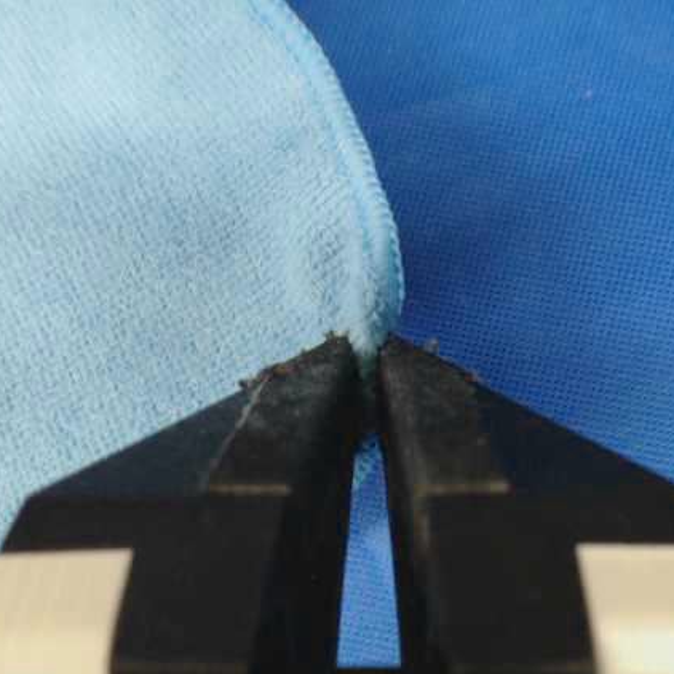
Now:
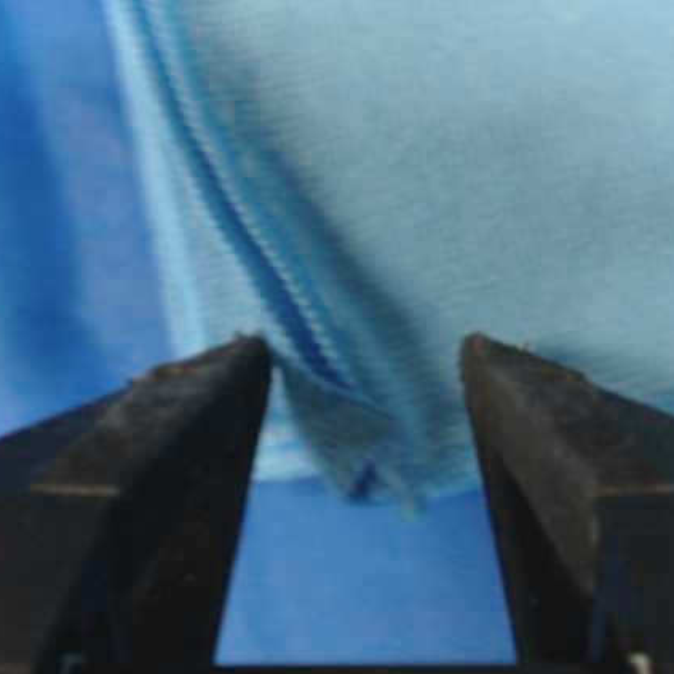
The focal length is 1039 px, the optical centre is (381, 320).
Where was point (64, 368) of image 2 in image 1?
out of view
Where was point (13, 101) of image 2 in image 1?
out of view
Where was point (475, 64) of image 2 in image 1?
out of view
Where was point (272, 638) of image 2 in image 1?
out of view
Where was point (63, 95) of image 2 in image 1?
out of view
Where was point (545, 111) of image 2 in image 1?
out of view
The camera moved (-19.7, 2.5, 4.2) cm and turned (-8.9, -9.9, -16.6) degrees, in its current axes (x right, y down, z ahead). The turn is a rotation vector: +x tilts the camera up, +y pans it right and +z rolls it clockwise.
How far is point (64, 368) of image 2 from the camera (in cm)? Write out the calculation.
Same point in image 1: out of view, so can't triangulate
Depth by eye ≈ 19.7 cm
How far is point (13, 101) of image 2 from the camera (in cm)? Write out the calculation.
Same point in image 1: out of view, so can't triangulate
Depth by eye ≈ 20.0 cm
